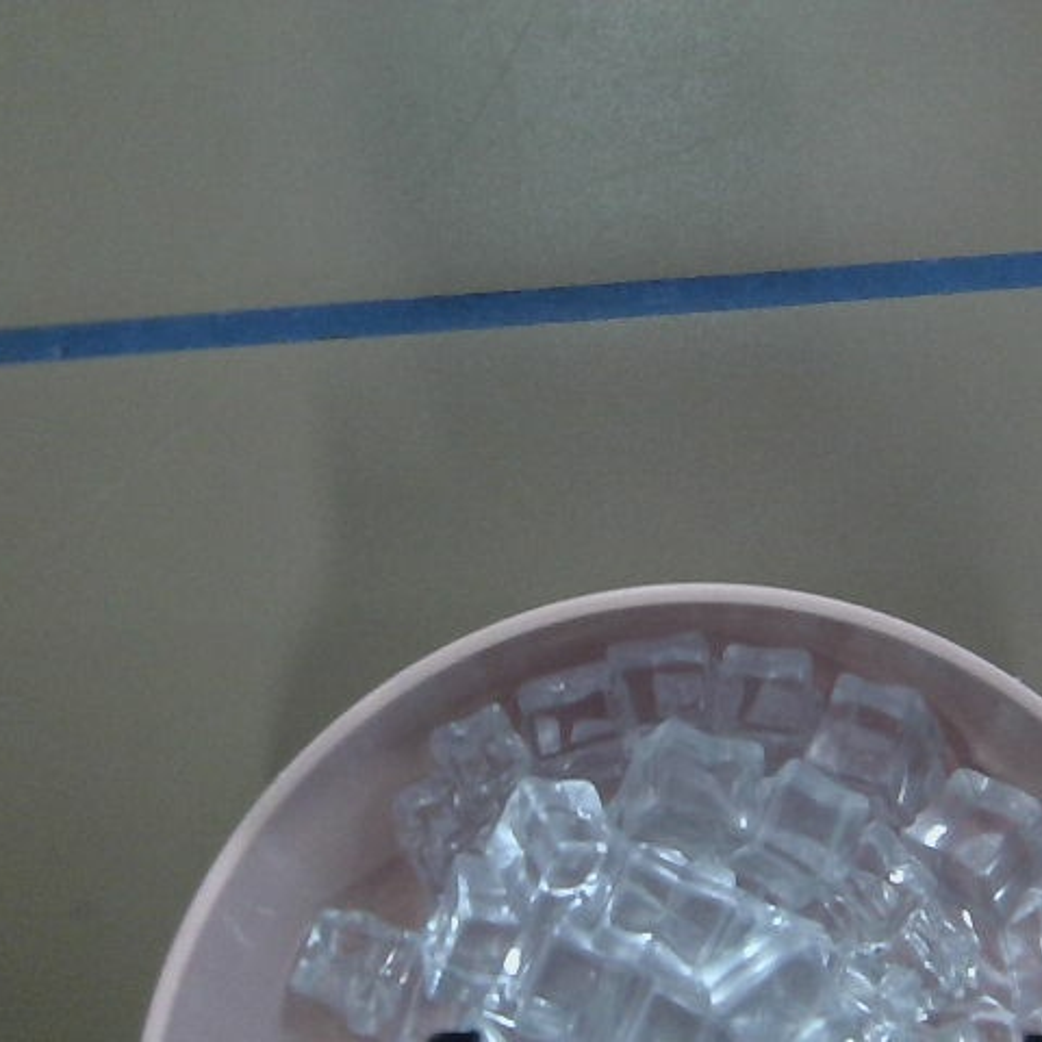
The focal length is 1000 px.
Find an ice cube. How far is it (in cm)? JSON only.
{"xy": [769, 704], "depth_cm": 22.2}
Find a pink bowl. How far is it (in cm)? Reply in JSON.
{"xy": [315, 845], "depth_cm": 20.9}
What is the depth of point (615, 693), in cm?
22.6
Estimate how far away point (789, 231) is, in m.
0.282
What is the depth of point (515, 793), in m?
0.225
